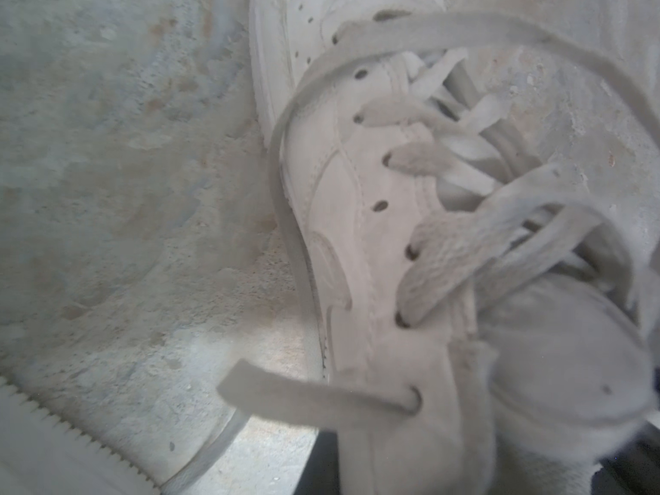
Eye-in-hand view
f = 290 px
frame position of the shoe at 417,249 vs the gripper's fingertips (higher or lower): higher
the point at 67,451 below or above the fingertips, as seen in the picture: below
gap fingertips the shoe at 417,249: 6.1 cm
